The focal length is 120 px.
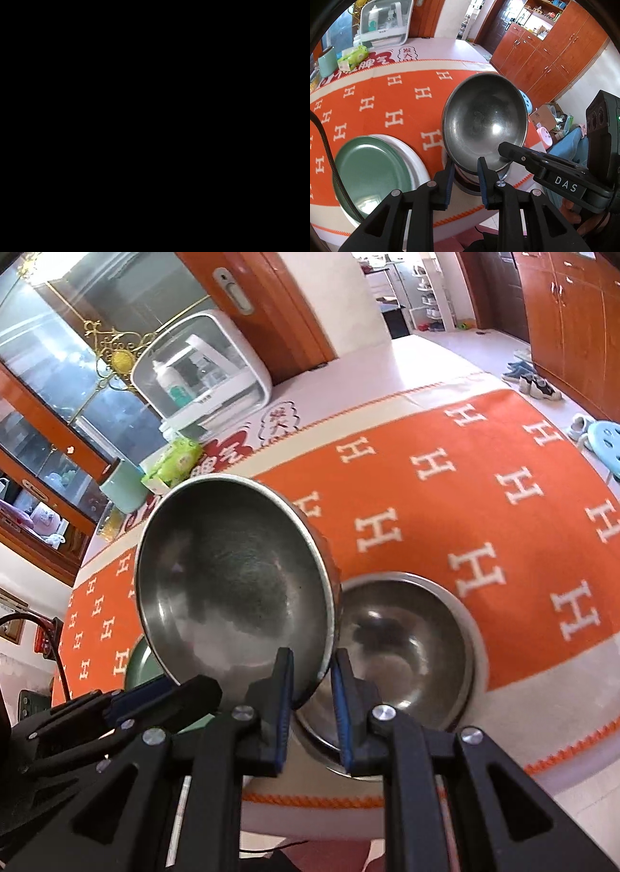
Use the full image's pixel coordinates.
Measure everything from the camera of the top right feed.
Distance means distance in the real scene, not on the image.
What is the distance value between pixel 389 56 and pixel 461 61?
328mm

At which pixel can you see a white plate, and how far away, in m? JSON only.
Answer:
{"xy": [418, 164], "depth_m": 0.214}

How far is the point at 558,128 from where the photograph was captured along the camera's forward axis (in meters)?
1.162

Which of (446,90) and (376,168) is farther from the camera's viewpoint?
(446,90)

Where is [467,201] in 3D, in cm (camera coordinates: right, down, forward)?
(0.8, 14.9, 22.4)

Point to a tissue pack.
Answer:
(352, 58)

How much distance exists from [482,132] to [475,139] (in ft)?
0.042

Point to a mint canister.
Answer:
[327,60]

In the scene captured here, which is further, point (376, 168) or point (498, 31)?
point (498, 31)

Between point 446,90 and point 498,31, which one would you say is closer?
point 446,90

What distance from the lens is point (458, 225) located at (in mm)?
192

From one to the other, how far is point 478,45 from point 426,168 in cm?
351.0

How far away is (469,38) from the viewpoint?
2.572 metres

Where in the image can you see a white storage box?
(385, 23)

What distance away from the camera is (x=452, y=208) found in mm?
207

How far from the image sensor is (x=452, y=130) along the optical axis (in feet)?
0.424

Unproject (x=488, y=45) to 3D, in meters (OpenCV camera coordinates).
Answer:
(0.631, -2.231, 2.491)

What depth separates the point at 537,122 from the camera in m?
1.378

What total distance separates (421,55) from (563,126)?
5.522 feet

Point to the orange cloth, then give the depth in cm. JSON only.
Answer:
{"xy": [374, 101], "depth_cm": 25.5}

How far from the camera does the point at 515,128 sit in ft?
0.490

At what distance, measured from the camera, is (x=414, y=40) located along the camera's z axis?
482mm

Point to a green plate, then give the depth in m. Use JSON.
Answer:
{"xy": [370, 172], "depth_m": 0.175}
